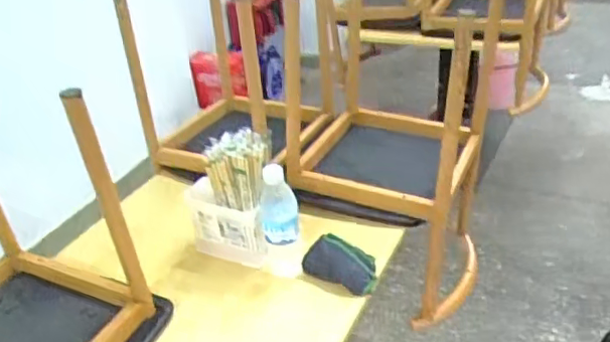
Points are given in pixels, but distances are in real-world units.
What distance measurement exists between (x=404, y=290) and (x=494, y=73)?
104.3 centimetres

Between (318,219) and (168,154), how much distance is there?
0.368m

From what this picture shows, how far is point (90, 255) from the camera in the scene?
125.3cm

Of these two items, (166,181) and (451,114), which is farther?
(166,181)

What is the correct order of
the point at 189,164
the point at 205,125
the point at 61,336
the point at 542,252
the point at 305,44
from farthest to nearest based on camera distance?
1. the point at 305,44
2. the point at 542,252
3. the point at 205,125
4. the point at 189,164
5. the point at 61,336

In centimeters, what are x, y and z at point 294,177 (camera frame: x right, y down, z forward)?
(-2.0, 1.3, 112.6)

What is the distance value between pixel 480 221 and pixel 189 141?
114.8 centimetres

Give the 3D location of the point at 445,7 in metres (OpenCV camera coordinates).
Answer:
(0.469, -0.547, 1.962)

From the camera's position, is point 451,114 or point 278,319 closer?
point 278,319

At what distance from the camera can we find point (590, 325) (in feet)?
5.537

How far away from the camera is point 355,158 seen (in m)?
1.310

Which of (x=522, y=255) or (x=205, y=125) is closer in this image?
(x=205, y=125)

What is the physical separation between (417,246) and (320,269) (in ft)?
3.604

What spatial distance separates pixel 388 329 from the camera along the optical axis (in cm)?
175.4

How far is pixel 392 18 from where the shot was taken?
1.778m

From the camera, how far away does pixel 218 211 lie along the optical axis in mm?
974

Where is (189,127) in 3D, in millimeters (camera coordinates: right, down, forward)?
(-283, -108, 1443)

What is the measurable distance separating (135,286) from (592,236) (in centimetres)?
164.5

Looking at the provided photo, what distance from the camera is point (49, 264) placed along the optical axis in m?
0.958

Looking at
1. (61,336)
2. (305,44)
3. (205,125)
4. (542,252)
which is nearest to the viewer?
(61,336)

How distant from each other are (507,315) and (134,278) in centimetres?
126.6

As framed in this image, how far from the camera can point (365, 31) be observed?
1829 mm

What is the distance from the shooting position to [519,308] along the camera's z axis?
178.5 centimetres
